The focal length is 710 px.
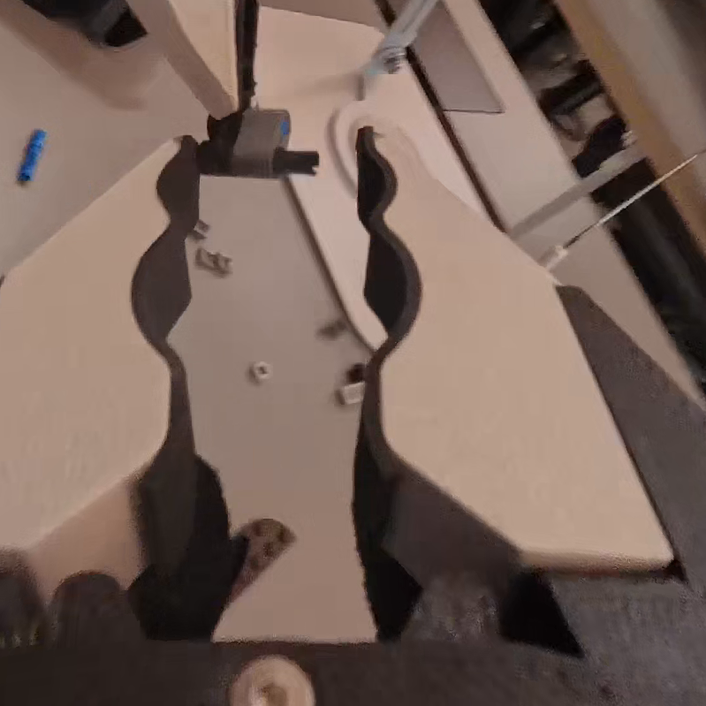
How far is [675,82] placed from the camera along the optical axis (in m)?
0.263

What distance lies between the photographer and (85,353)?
0.266 feet

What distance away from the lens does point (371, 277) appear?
0.367 feet

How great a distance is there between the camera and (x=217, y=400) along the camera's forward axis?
288 millimetres

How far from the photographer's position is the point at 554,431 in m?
0.080

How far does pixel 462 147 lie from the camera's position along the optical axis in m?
0.509

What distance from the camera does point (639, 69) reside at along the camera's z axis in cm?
27.4
